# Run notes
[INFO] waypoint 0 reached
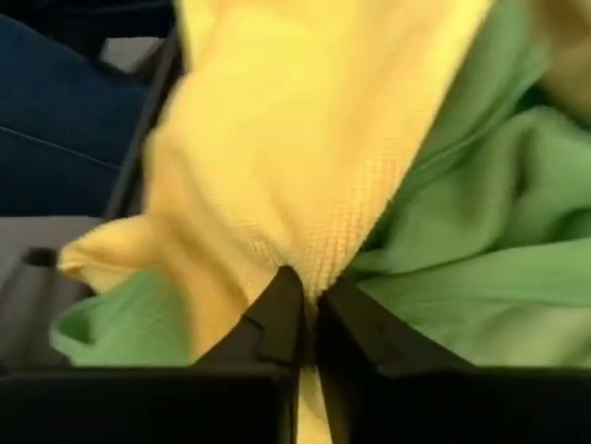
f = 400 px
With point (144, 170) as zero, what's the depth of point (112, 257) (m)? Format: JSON {"answer_m": -0.044}
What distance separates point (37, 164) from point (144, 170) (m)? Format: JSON {"answer_m": 0.190}
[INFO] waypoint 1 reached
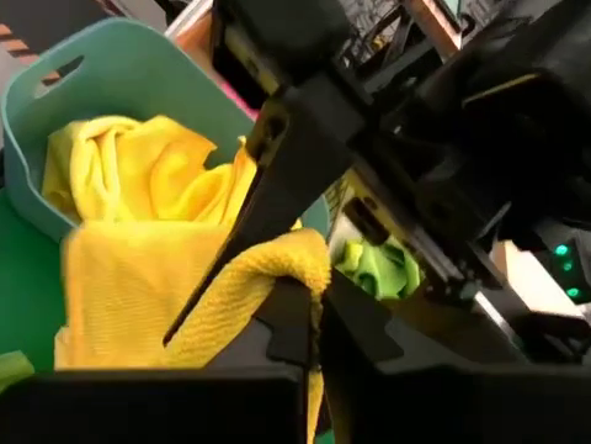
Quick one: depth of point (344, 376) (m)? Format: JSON {"answer_m": 0.073}
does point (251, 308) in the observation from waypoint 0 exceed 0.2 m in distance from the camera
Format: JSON {"answer": false}
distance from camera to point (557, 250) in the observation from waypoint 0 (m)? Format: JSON {"answer_m": 0.139}
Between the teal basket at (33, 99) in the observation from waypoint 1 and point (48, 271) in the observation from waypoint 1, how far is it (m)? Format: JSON {"answer_m": 0.142}
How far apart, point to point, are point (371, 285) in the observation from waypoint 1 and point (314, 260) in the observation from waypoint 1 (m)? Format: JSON {"answer_m": 0.382}
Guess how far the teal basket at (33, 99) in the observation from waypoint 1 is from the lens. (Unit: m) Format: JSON {"answer_m": 0.281}
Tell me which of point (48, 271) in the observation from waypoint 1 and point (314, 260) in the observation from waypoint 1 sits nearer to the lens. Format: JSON {"answer": "point (314, 260) in the observation from waypoint 1"}
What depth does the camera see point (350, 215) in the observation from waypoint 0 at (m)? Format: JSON {"answer_m": 0.100}
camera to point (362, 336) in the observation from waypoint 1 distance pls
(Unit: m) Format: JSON {"answer_m": 0.068}
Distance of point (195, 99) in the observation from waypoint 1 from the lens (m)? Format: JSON {"answer_m": 0.400}
